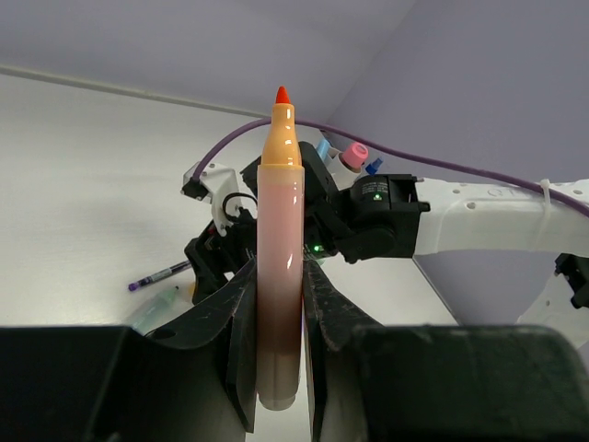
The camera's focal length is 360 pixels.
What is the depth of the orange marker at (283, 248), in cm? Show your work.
Physical size ≈ 1.4 cm
Edges: (256, 248), (301, 248)
Size in the image = 301 − 256 = 45 px
Depth = focal length × physical size / size in the image = 360 × 1.4 / 45 = 11.2 cm
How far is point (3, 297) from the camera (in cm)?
36.3
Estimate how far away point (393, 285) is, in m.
0.754
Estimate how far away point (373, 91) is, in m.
0.988
